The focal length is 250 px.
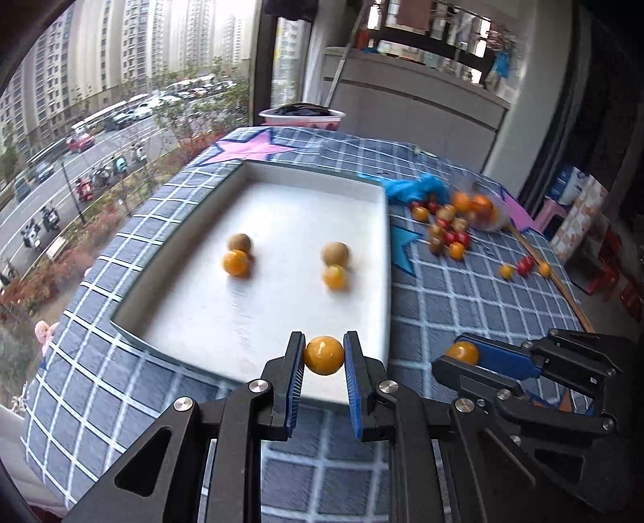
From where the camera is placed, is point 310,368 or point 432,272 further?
point 432,272

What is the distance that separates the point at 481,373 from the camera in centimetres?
9.8

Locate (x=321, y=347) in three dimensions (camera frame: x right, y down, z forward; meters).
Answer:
(-0.001, 0.032, 0.109)

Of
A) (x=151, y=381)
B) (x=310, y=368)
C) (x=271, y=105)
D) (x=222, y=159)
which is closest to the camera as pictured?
(x=310, y=368)

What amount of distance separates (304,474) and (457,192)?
418 mm

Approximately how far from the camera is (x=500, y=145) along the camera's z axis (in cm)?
104.8

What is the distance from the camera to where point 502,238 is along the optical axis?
1.133 ft

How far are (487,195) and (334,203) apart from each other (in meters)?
0.29

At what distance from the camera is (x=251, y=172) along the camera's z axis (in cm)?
33.3

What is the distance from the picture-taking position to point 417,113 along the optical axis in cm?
118.6

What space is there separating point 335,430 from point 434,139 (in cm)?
161.5

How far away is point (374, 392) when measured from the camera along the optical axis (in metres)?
0.08

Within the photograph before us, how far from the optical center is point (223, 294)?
0.675 feet

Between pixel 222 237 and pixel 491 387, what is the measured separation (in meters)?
0.27

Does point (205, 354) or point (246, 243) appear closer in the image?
point (205, 354)

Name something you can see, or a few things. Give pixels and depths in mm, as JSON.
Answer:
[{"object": "white tray", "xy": [258, 306], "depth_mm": 203}, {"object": "checked tablecloth", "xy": [463, 306], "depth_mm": 234}, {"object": "orange fruit", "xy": [324, 355], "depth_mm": 107}]

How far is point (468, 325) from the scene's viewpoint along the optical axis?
0.22 metres

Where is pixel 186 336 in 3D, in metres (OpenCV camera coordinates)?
(-0.112, 0.049, 0.174)
